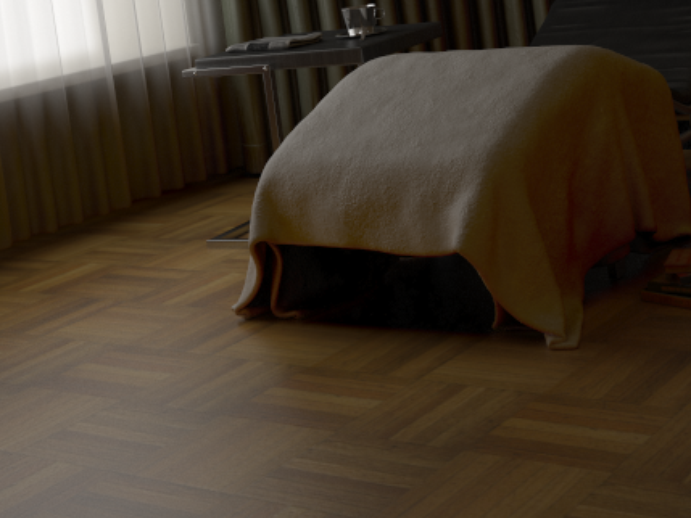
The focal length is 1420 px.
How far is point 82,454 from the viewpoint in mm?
2571

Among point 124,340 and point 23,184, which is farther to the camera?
point 23,184

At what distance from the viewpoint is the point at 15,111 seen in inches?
164

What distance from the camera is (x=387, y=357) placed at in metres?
2.84

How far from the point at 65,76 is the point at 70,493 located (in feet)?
7.02

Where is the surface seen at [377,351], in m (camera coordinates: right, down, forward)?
(0.06, 0.18, 2.89)

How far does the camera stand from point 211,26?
4763 millimetres

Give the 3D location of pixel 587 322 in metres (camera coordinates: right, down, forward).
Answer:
(0.48, 0.12, 2.88)

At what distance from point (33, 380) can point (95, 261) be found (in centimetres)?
100

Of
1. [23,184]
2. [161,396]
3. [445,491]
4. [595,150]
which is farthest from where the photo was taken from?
[23,184]

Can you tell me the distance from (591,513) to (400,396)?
0.62 meters

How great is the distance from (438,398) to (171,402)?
1.71ft

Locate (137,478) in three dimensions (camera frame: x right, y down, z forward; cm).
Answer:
(-34, 35, 243)

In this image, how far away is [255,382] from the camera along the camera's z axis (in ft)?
9.24

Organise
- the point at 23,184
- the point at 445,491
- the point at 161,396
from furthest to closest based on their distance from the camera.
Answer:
the point at 23,184 > the point at 161,396 > the point at 445,491

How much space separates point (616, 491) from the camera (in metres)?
2.13

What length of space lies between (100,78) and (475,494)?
100 inches

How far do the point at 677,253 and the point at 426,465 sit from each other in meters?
0.94

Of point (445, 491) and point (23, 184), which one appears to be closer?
point (445, 491)

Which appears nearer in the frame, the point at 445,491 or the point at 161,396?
the point at 445,491

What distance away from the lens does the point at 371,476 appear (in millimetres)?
2300

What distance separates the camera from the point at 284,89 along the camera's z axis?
4794 millimetres

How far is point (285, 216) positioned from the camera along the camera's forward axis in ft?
10.0
